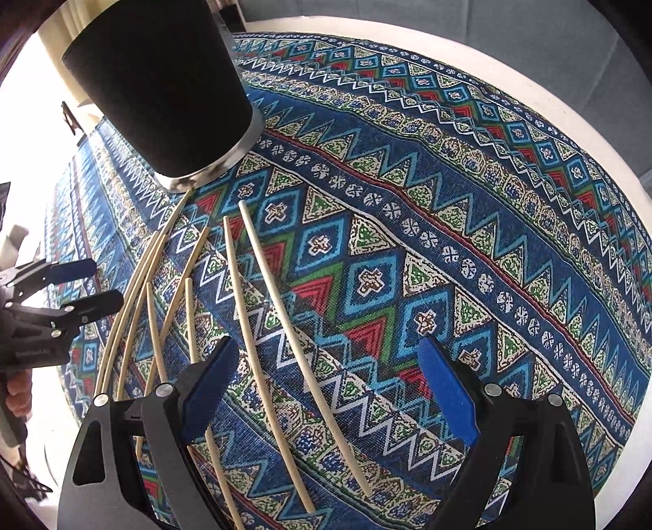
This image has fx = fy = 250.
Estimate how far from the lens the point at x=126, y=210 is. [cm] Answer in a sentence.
The z-distance from the camera to the point at x=126, y=210 is 18.7 centimetres.
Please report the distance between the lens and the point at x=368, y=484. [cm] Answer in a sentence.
As far as I can tell, the point at x=368, y=484 is 9.5 centimetres from the camera.
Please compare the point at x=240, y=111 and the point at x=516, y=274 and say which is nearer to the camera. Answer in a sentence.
Comparing the point at x=240, y=111 and the point at x=516, y=274, the smaller distance from the camera belongs to the point at x=516, y=274.
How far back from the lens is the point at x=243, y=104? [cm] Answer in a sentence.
Relative to the camera, the point at x=243, y=104 sits at a depth of 16.3 centimetres.
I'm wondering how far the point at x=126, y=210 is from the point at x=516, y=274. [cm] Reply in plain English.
Straight-line distance, the point at x=516, y=274 to the point at x=126, y=210: 32.8 centimetres.
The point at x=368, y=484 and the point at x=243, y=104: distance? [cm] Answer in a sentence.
A straight line from the point at x=368, y=484 to the point at x=243, y=104 would be 27.2 centimetres long.
